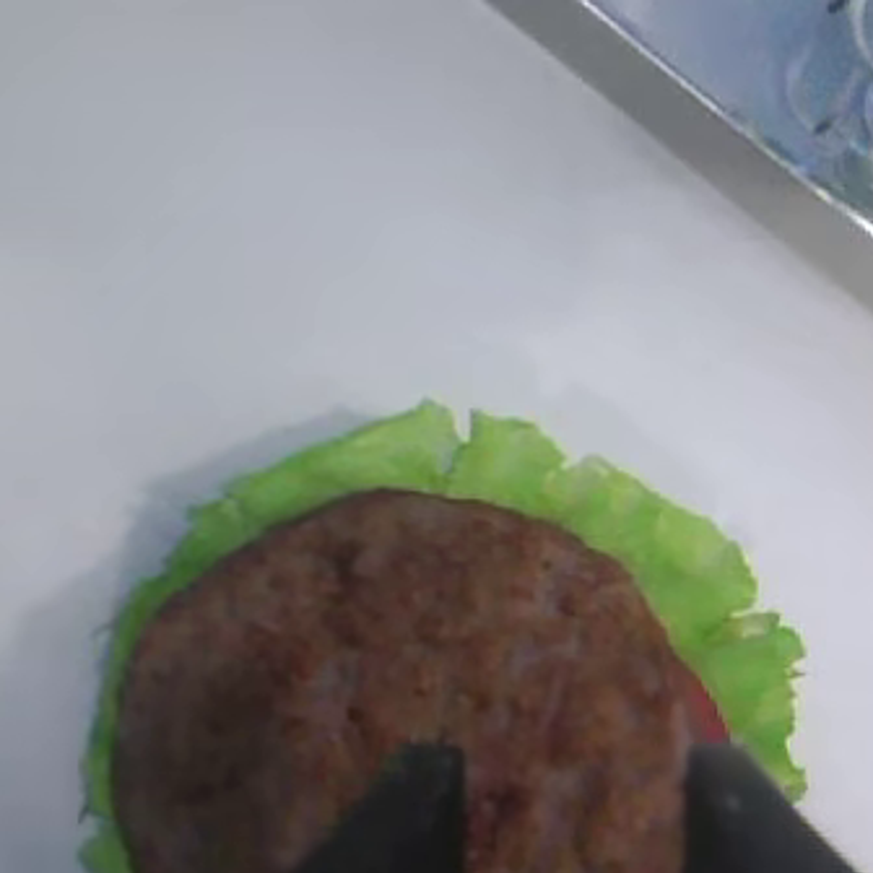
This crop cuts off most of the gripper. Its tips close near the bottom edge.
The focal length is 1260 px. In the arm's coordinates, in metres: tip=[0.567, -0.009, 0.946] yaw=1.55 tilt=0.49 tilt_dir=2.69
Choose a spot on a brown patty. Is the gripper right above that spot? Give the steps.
Brown patty: at (383, 622)
Spot straight below the gripper: (473, 779)
Error right in the image: about -0.013 m
Error up in the image: about 0.024 m
Image right, in the arm's axes = (cos(yaw), sin(yaw)) = (cos(1.55), sin(1.55)) = (0.021, 1.000)
Image up, in the arm's axes = (-sin(yaw), cos(yaw)) = (-1.000, 0.021)
Move = error right * image right + error up * image up = -0.013 * (0.021, 1.000) + 0.024 * (-1.000, 0.021) = (-0.024, -0.012) m
New position = tip + move = (0.567, -0.009) + (-0.024, -0.012) = (0.543, -0.021) m
Length of the move = sqrt((-0.024)^2 + (-0.012)^2) = 0.027 m
Lined up (within 0.02 m)? 0.027 >= 0.02, so no
